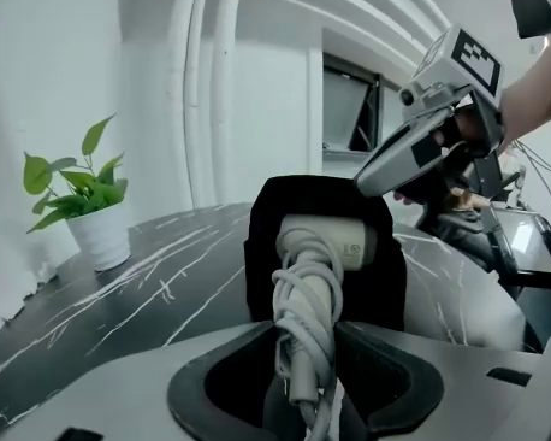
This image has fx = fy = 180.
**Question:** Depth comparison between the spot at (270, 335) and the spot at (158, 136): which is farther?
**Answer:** That would be the spot at (158, 136).

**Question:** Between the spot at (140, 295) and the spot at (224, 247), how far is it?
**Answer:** It comes to 150 mm.

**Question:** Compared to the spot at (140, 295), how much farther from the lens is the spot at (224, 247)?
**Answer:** 116 mm, approximately.

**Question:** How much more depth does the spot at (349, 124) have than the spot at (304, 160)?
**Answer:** About 604 mm.

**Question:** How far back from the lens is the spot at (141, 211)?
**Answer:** It's 806 mm away.

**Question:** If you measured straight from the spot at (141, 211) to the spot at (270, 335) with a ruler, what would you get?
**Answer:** They're about 981 mm apart.

